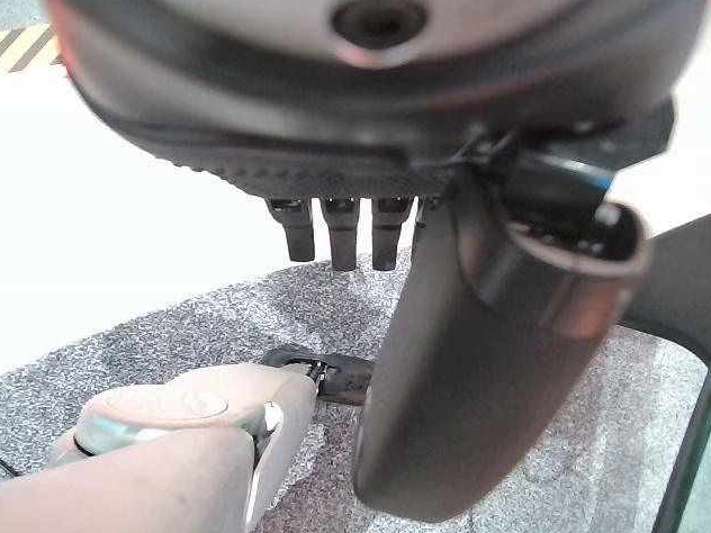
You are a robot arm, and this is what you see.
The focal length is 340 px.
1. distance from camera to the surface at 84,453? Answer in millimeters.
I'd estimate 172 mm.
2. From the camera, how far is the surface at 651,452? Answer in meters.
Estimated at 0.536 m.
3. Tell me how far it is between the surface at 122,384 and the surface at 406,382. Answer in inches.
It comes to 20.6 in.
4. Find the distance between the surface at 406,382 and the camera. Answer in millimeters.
Its depth is about 59 mm.
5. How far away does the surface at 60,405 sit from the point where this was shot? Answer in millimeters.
Roughly 445 mm from the viewpoint.
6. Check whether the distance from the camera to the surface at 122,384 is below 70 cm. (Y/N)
Y
